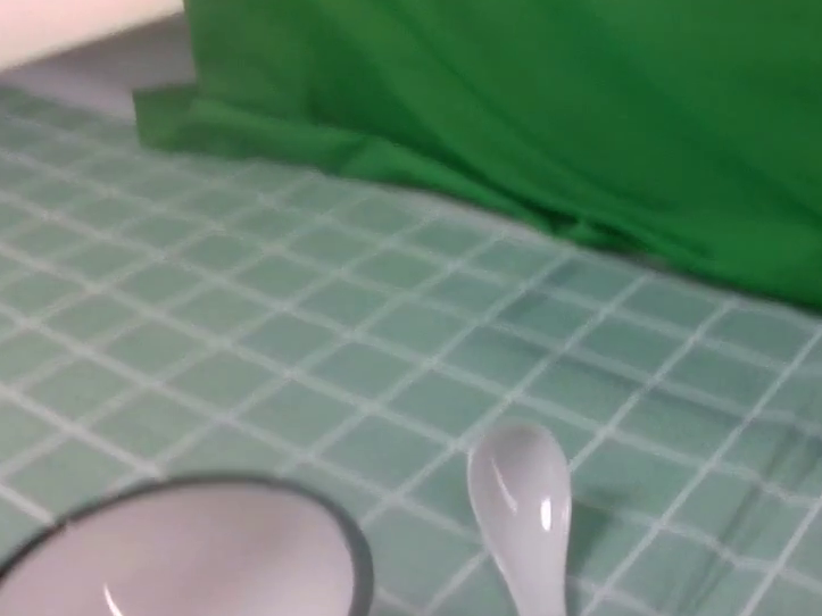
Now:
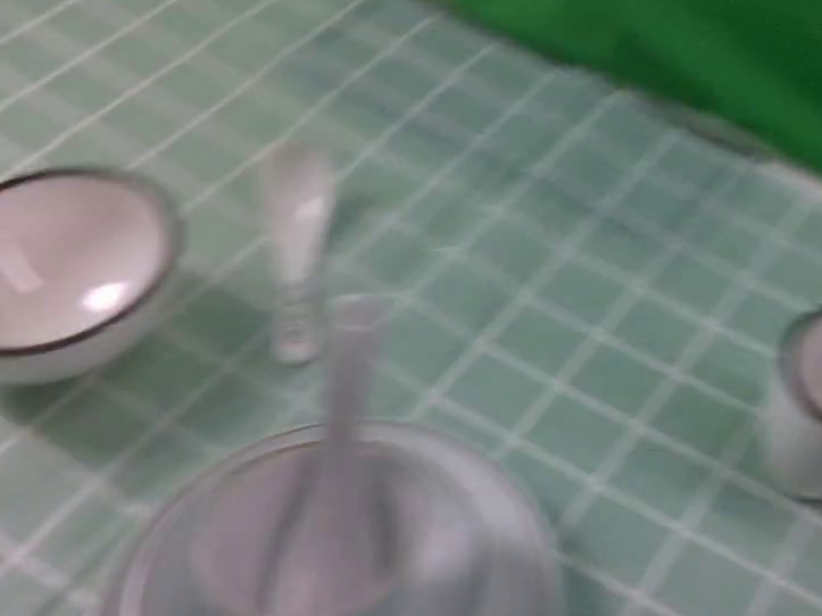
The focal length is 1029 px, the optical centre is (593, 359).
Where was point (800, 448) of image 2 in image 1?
out of view
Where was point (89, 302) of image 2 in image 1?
out of view
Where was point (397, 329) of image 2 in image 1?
out of view
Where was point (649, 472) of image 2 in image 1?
out of view
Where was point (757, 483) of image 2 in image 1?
out of view
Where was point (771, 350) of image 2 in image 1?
out of view
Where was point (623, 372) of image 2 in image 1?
out of view
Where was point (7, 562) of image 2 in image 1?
out of view
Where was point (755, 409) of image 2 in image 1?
out of view
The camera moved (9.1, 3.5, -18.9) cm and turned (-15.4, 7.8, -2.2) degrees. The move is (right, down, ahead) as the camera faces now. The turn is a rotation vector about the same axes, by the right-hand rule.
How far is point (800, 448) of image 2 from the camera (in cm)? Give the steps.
Match in image 1: out of view, so can't triangulate
Depth by eye ≈ 45.6 cm
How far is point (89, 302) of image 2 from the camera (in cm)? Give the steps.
Match in image 1: out of view, so can't triangulate
Depth by eye ≈ 49.3 cm
